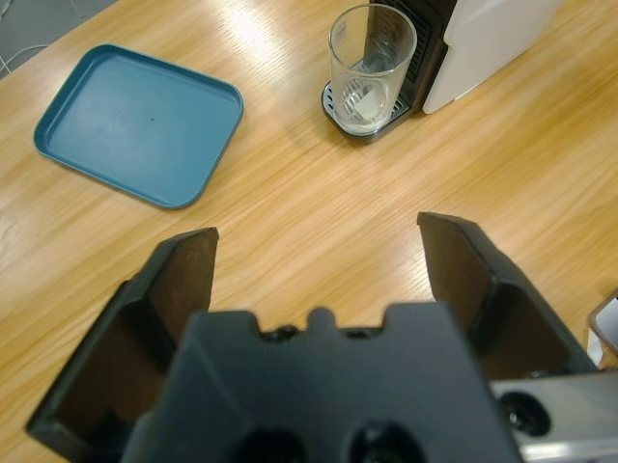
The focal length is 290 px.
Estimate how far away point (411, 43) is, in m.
0.235
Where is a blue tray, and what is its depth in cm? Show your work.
Location: (140, 122)
Endpoints: (111, 185), (164, 62)
Size in pixels = sqrt((164 - 111)^2 + (185 - 62)^2) = 134 px
True size: about 17.1 cm
Depth = focal length * true size / size in pixels = 290 * 17.1 / 134 = 37.0 cm
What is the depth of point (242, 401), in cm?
4.4
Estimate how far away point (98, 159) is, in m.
0.346
